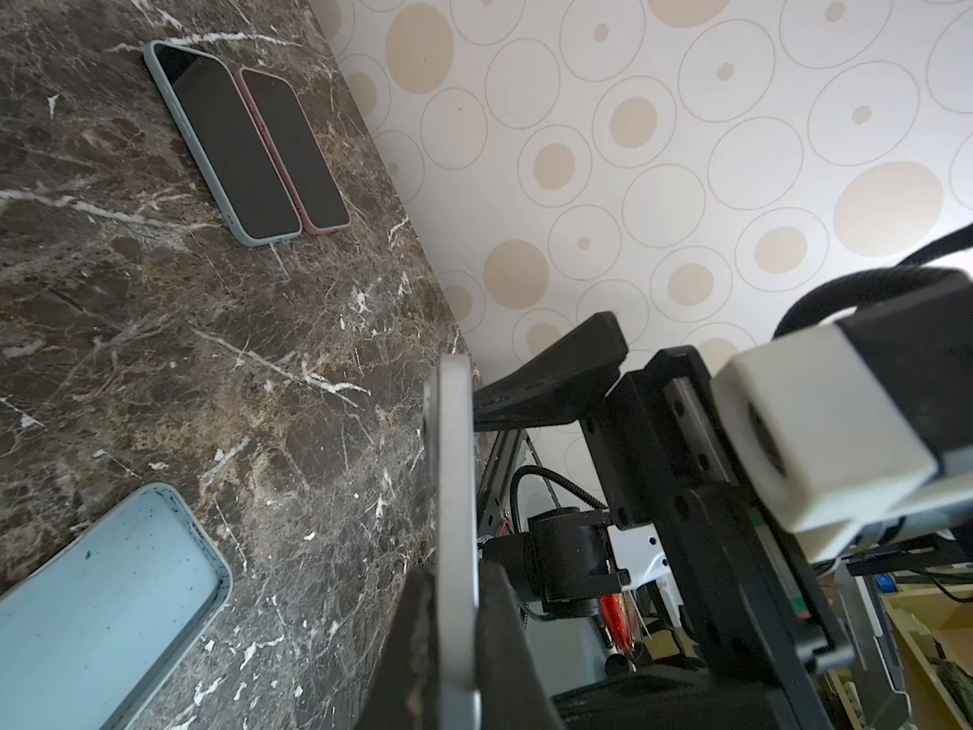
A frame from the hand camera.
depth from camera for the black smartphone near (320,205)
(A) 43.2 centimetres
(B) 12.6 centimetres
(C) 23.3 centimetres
A
